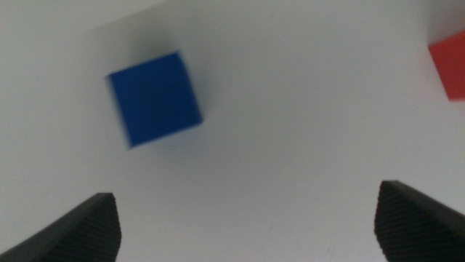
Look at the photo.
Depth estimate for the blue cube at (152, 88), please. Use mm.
Roughly 213 millimetres
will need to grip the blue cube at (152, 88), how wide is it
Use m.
Roughly 0.048 metres
